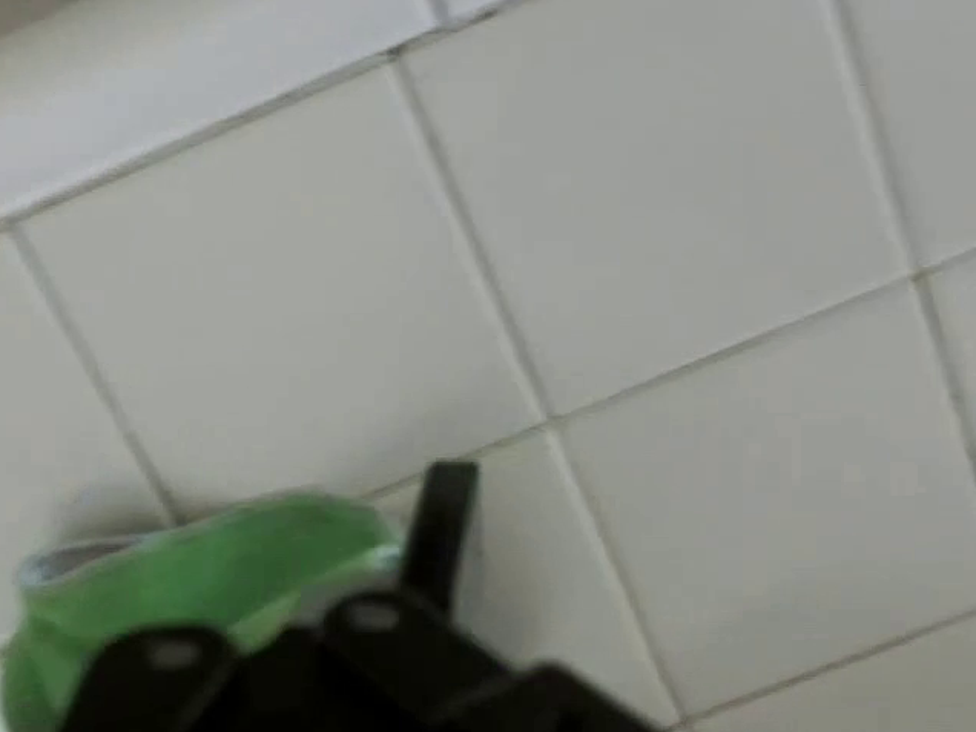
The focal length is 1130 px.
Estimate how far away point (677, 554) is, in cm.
34.0
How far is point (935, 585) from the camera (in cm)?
34.8
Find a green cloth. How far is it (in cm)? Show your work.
Pixel: (226, 573)
Opposite edges: (1, 679), (345, 499)
Size in pixels = √((345 − 1)² + (679 − 499)²) = 388 px
Physical size ≈ 10.9 cm
Depth = focal length × physical size / size in pixels = 1130 × 10.9 / 388 = 31.7 cm
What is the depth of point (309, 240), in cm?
30.4
